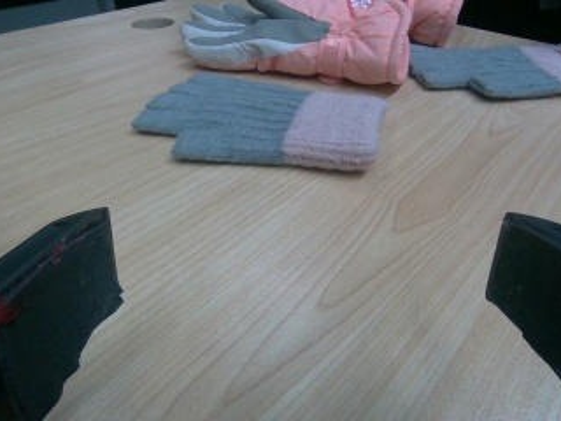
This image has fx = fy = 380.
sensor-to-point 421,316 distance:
14.8 centimetres
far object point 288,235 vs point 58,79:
Point 58,79
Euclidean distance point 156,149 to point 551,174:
23.5 centimetres
